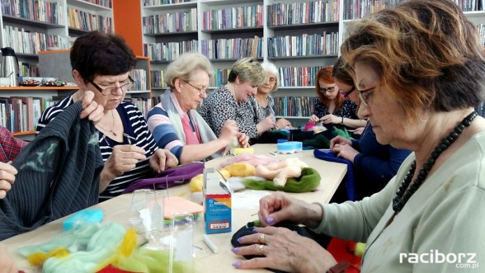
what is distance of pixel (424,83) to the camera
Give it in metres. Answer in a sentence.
The camera sees pixel (424,83) at a depth of 0.935 metres.
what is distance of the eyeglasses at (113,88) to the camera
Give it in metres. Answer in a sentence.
The camera sees the eyeglasses at (113,88) at a depth of 1.662 metres.
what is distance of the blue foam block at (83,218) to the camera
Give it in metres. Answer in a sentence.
The camera sees the blue foam block at (83,218) at a depth of 1.232 metres.
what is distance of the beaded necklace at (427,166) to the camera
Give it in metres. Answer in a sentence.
The camera sees the beaded necklace at (427,166) at a depth of 0.992 metres.
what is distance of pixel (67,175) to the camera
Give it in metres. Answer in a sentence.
The camera sees pixel (67,175) at a depth of 1.269 metres.
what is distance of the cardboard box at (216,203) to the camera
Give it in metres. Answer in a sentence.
The camera sees the cardboard box at (216,203) at a depth of 1.180 metres.
